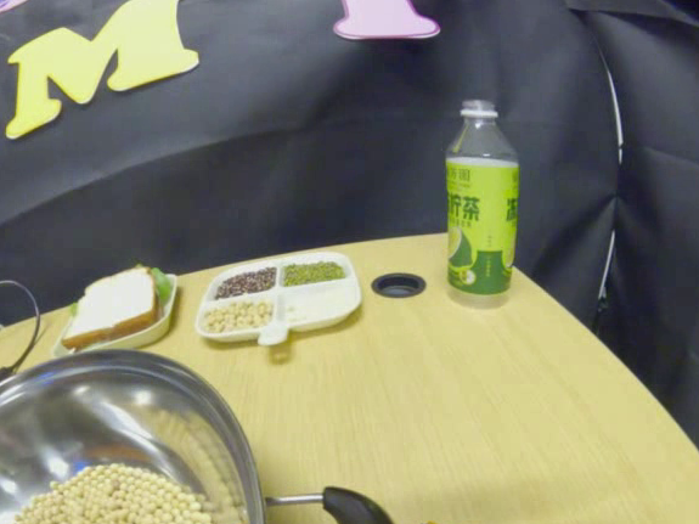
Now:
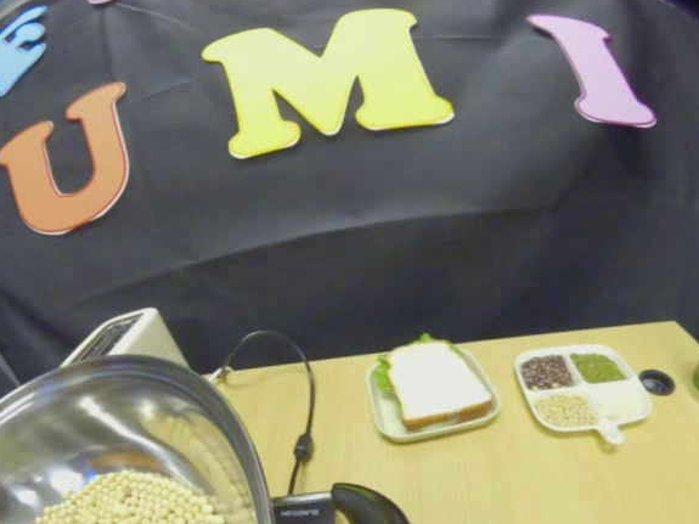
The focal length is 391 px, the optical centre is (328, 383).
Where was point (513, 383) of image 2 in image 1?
[200, 297]
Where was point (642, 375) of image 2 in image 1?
[380, 278]
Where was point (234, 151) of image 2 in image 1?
[9, 133]
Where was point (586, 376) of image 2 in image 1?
[290, 282]
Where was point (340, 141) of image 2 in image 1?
[94, 106]
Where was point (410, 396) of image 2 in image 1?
[82, 320]
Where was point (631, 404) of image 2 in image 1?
[333, 305]
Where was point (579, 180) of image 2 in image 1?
[335, 97]
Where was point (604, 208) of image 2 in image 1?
[372, 123]
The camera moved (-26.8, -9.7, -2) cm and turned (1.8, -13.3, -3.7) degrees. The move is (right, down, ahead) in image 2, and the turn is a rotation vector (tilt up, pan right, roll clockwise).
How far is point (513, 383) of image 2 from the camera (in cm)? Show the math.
Match in image 1: (200, 297)
Lens distortion: too large to triangulate
Depth by eye: about 46.7 cm
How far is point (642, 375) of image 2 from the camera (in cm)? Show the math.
Match in image 1: (380, 278)
Lens distortion: too large to triangulate
Depth by eye: about 41.5 cm
